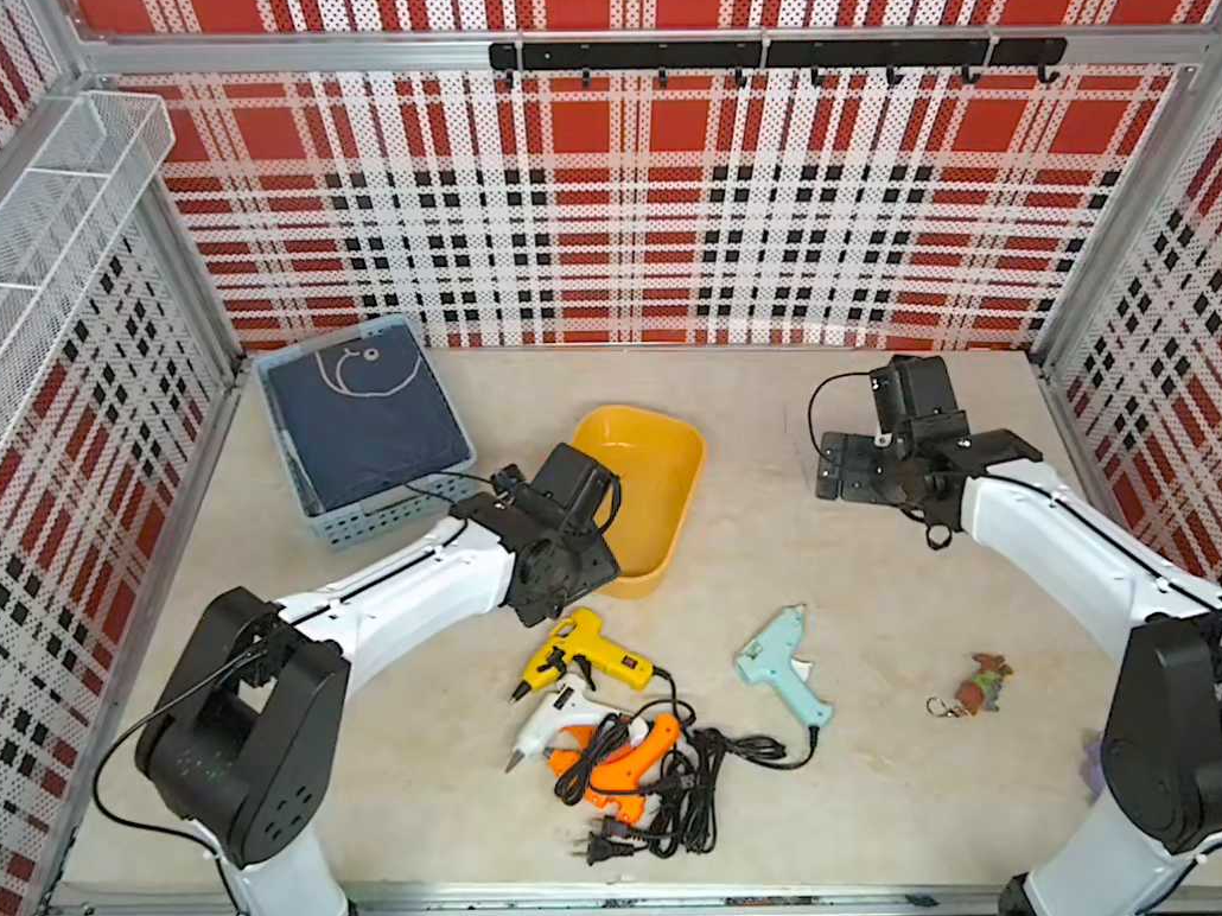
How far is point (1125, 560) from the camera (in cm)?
53.2
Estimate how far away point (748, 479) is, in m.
1.12
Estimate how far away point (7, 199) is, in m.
0.77
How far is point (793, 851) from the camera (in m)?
0.83
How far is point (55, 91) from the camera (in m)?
0.89
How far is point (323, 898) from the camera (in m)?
0.63
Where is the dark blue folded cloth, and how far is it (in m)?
(361, 417), 1.082 m
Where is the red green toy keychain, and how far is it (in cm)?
(980, 692), 90.4 cm
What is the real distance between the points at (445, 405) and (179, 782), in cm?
64.2
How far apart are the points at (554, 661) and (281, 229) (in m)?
0.66
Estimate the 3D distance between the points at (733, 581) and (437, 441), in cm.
39.2
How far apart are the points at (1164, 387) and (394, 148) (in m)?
0.96
